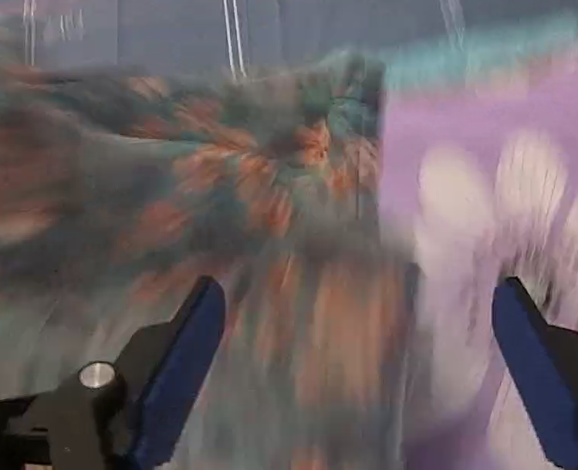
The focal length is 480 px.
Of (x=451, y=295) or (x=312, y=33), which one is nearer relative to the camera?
(x=451, y=295)

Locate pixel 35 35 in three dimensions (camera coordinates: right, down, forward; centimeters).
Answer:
(-38.6, -27.2, 58.3)

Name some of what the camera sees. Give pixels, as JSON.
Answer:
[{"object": "floral garment", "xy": [229, 210]}]

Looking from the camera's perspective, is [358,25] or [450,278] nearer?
[450,278]

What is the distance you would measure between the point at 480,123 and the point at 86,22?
545 millimetres

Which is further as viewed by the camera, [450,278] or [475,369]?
[450,278]

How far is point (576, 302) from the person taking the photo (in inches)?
10.96

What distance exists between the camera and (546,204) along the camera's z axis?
32.1 cm

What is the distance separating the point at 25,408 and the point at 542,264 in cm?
31.6

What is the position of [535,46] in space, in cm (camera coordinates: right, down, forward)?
(32.2, -24.2, 52.7)

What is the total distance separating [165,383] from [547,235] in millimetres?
307

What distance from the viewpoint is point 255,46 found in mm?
609

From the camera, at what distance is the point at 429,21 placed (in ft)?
1.925

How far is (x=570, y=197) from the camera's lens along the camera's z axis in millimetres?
320

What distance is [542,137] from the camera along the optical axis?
1.184 feet

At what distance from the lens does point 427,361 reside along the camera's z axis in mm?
277

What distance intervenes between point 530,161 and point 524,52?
0.893 ft

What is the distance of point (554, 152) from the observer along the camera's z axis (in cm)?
34.9
